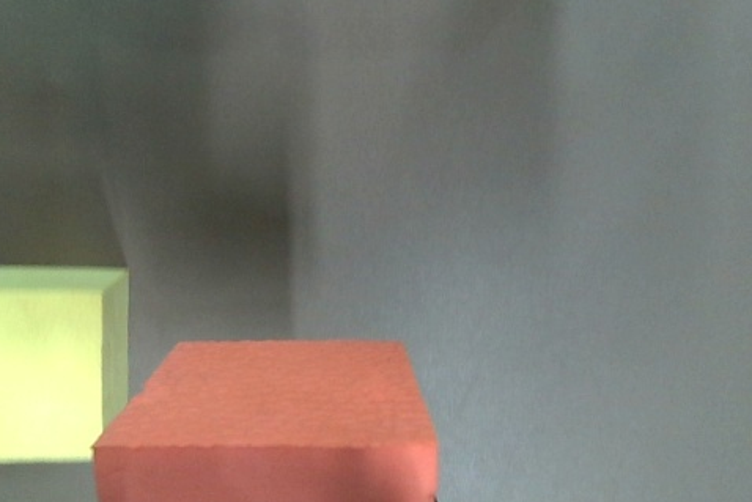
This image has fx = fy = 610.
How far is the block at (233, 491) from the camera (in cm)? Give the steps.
Actual size ≈ 6.1 cm
Opposite edges: (98, 491), (434, 491)
Apparent size = 434 − 98 = 336 px
Distance from the camera = focal length × actual size / apparent size = 610 × 6.1 / 336 = 11.1 cm
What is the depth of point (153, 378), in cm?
14.1
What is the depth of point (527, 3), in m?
0.269
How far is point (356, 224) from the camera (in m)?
0.273
